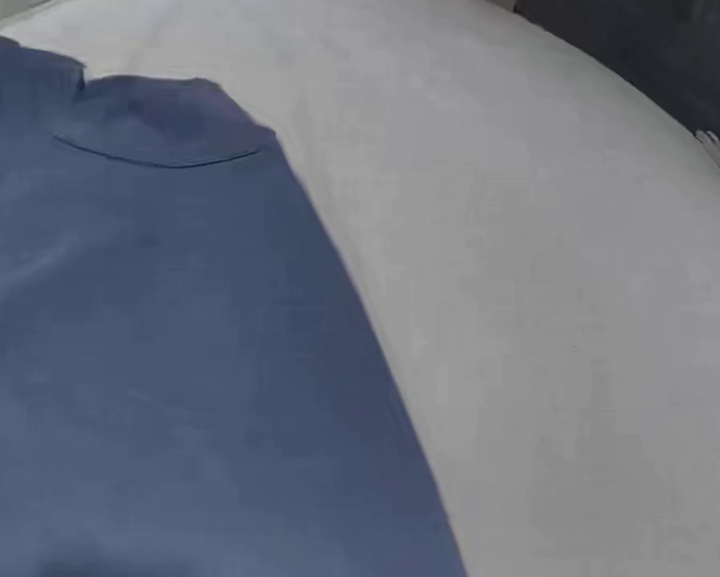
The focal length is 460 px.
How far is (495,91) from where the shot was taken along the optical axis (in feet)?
1.426

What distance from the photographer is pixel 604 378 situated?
21.1cm

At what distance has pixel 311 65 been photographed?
1.109ft

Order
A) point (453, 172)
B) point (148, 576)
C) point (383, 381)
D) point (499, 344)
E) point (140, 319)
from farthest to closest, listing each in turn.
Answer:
point (453, 172)
point (499, 344)
point (383, 381)
point (140, 319)
point (148, 576)

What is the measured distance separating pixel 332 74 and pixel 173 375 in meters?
0.286

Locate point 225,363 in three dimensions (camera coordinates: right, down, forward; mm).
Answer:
(-42, 23, 137)

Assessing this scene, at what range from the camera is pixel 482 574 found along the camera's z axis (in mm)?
131

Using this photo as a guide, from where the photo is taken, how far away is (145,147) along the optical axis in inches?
7.89

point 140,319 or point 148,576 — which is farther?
point 140,319

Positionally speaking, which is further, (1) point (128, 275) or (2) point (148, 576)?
(1) point (128, 275)

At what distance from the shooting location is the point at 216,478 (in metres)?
0.109

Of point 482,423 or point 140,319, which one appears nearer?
point 140,319

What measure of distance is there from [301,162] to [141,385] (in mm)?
155

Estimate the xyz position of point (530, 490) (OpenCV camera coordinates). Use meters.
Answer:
(0.069, 0.070, 0.158)

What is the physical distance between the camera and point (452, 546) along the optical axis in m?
0.134

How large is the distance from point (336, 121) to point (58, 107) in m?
0.161

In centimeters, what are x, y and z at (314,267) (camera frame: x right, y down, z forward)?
(-1.8, -0.9, 18.9)

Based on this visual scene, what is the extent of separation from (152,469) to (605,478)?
181 millimetres

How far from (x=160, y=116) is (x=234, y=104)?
4.8cm

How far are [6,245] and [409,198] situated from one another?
0.627 feet

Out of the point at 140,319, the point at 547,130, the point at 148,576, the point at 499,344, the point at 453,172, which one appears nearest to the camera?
the point at 148,576

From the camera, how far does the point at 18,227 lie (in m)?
0.142

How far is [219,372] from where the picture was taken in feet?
0.433
